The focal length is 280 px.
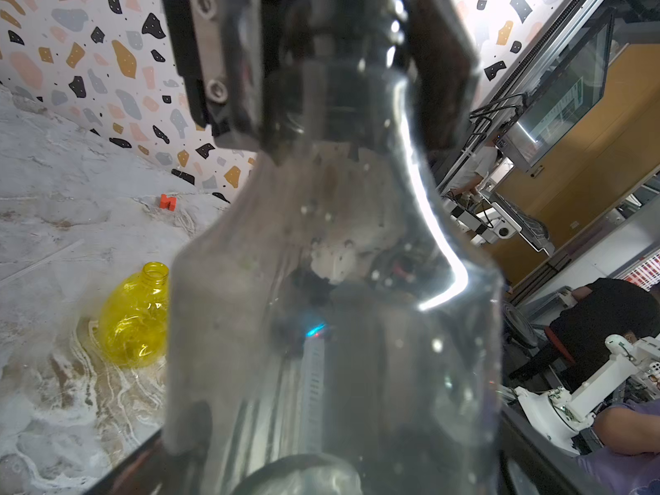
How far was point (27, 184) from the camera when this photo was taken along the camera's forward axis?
1.587 ft

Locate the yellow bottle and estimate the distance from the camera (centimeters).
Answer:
(135, 316), 34.3 centimeters

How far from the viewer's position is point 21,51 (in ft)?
2.03

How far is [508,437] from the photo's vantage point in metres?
0.07

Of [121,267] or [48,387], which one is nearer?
[48,387]

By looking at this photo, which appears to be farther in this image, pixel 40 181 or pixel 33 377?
pixel 40 181

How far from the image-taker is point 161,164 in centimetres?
73.5

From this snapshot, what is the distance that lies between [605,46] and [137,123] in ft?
3.26

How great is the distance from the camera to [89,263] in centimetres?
44.1

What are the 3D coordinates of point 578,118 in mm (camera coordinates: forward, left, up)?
(626, -583, 284)

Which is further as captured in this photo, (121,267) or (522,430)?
(121,267)

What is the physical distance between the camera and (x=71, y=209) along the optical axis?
49.2 centimetres

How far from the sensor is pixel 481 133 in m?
0.62

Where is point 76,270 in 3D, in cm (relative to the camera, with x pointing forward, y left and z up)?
(42.3, 36.6, -3.2)

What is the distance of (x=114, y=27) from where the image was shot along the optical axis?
59.7 centimetres

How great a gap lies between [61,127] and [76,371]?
0.53 metres

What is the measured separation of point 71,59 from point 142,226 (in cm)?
38.7

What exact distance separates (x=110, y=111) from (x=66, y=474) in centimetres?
68.0
